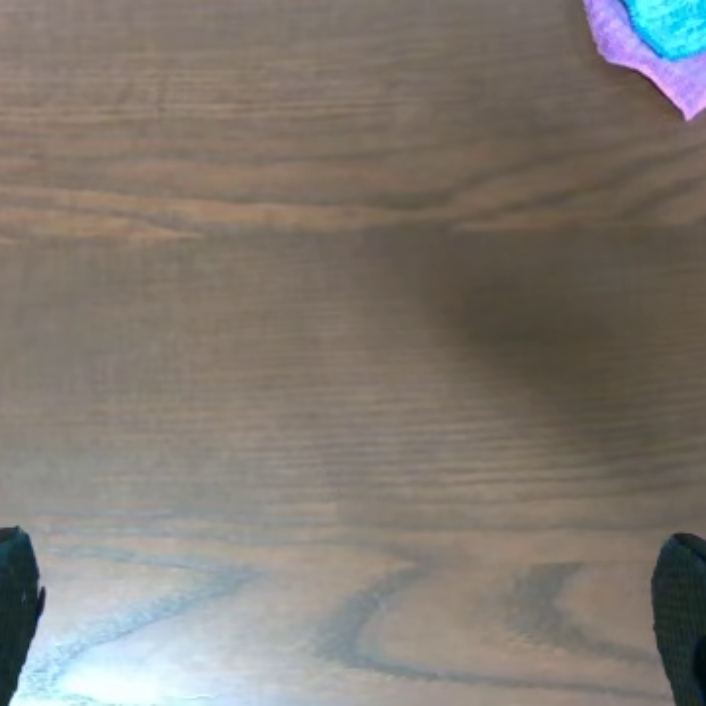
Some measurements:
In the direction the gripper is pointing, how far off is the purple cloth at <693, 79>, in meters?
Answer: That'd be 0.342 meters.
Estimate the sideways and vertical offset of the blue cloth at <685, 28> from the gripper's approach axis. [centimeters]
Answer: It's 20.9 centimeters to the right and 9.0 centimeters up.
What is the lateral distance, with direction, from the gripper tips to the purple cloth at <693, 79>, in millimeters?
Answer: That's 211 millimeters to the right.
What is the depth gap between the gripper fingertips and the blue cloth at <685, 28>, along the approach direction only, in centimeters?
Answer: Something like 35.9 centimeters.
